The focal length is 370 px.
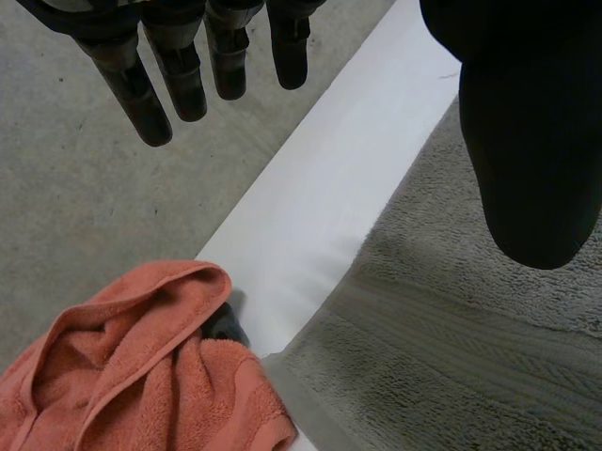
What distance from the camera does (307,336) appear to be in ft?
0.924

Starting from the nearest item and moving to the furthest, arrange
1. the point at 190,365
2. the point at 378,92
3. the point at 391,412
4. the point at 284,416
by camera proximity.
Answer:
the point at 391,412 → the point at 284,416 → the point at 190,365 → the point at 378,92

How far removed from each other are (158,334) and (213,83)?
0.451 m

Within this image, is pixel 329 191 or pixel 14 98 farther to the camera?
pixel 14 98

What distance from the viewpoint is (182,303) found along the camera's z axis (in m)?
0.341

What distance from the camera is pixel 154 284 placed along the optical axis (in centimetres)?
34.9

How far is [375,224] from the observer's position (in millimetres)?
309

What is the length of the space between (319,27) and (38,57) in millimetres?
460

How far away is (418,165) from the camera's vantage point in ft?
1.033

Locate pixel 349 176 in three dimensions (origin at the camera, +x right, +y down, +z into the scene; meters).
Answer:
(0.051, -0.057, 0.398)

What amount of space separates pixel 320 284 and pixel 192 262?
0.139 metres

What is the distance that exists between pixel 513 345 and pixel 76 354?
348 mm

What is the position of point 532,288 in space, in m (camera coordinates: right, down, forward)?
(0.116, 0.030, 0.184)

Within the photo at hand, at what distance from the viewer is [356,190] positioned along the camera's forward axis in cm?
36.7

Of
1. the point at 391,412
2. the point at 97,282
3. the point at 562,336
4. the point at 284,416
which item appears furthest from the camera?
the point at 97,282

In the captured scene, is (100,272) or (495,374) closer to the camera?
(495,374)

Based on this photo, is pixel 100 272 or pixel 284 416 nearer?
pixel 284 416

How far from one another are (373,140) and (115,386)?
0.336 meters

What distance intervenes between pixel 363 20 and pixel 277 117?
273 mm

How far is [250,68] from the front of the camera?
2.108 feet

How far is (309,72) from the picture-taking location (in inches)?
27.30

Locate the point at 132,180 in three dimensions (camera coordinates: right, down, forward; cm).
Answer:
(-27.1, -7.6, 58.6)

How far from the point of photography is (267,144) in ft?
2.223
